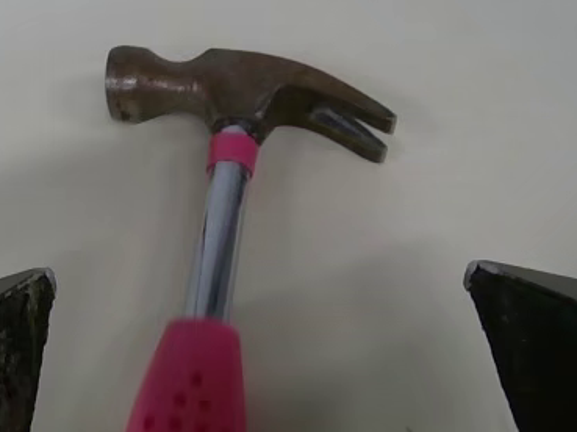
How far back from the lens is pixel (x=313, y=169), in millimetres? Roughly 143 mm.
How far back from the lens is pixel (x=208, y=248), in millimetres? Roughly 126 mm.
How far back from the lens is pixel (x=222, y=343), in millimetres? Roughly 111 mm.
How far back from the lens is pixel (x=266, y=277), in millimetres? Roughly 127 mm.
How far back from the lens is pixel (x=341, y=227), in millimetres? Roughly 135 mm.
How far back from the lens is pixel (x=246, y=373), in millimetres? Roughly 115 mm.
